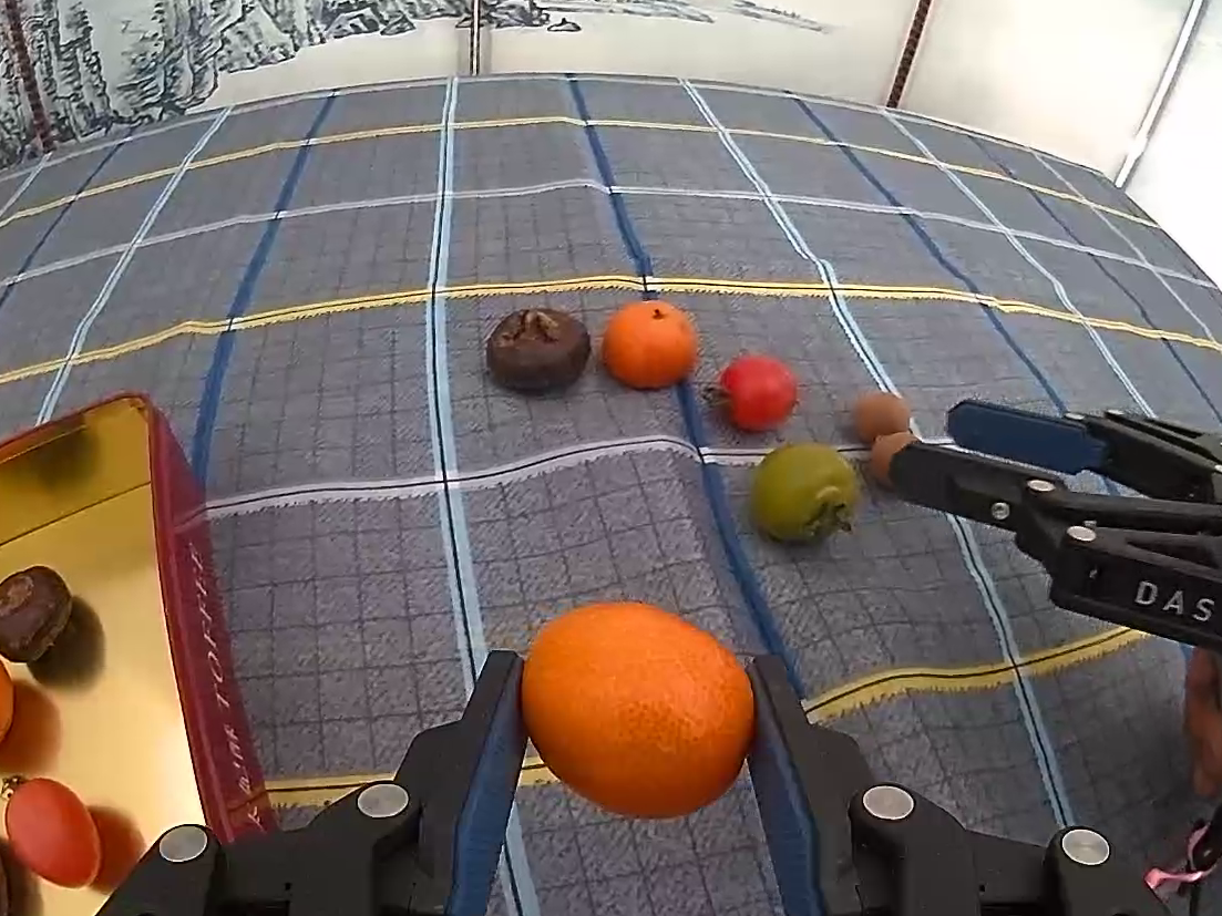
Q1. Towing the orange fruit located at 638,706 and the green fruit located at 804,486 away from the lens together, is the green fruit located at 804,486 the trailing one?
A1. no

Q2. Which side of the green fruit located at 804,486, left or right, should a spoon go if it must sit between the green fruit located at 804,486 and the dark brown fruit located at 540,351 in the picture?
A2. left

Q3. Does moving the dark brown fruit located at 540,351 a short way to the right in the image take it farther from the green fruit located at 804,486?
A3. no

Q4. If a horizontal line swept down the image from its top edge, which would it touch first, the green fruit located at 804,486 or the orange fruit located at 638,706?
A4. the green fruit

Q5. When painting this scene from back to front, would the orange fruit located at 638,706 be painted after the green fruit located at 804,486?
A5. yes

